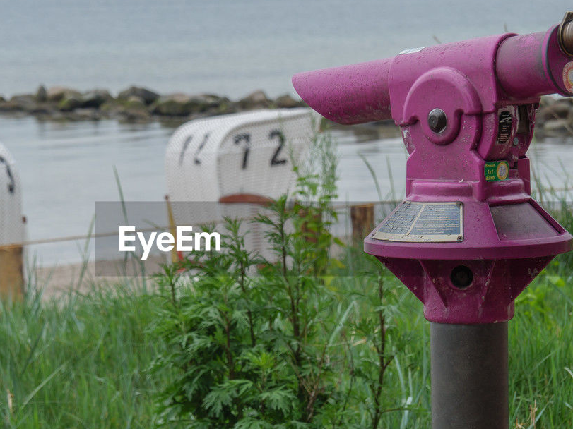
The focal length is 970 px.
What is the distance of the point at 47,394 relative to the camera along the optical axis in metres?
3.77

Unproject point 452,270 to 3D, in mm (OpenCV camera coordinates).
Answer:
(311, 106, 1837)

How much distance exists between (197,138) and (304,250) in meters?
5.11

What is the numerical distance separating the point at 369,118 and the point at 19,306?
137 inches

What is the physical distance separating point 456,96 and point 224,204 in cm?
617

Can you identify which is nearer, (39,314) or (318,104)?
(318,104)

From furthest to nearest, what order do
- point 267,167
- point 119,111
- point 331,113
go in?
point 119,111
point 267,167
point 331,113

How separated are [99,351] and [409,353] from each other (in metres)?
1.51

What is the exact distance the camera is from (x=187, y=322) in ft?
9.24

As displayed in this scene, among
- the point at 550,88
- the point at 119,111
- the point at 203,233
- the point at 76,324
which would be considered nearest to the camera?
the point at 550,88

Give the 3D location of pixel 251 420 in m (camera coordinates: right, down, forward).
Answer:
(-0.10, 0.57, 2.68)

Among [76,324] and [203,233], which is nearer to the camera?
[203,233]

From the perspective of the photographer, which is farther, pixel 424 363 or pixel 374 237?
pixel 424 363

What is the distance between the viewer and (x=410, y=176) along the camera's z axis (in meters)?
1.90

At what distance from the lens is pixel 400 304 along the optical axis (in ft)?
14.7

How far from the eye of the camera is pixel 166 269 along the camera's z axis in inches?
112

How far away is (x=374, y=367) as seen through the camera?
2967 mm

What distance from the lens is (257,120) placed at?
7.99 meters

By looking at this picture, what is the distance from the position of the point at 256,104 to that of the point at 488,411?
2933 cm

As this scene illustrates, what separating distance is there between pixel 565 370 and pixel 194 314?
1516 mm

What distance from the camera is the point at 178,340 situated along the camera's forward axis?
110 inches

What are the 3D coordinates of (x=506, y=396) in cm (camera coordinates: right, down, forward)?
(43, 36, 192)

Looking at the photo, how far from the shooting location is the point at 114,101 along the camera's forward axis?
106 ft
